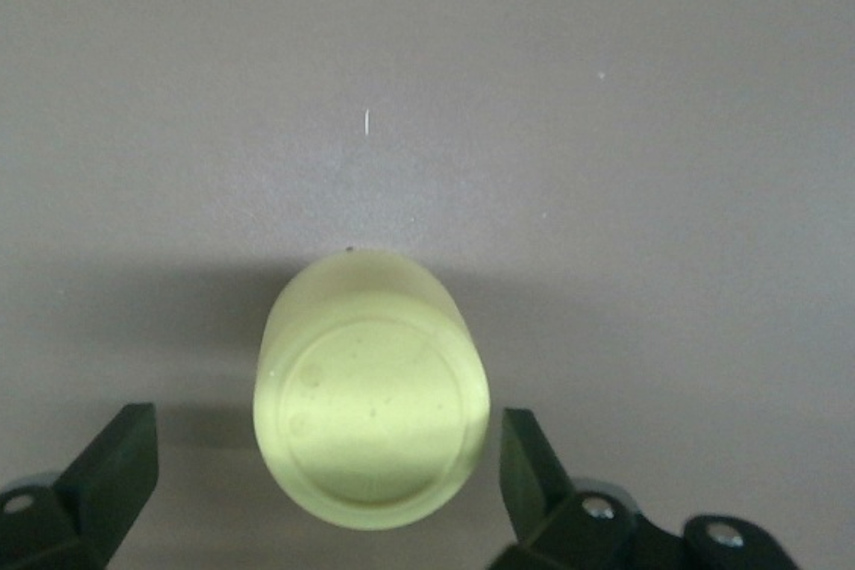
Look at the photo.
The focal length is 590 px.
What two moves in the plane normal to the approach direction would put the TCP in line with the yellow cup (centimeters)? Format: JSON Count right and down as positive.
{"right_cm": 1.0, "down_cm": -1.7}
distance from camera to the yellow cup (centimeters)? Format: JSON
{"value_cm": 13.9}
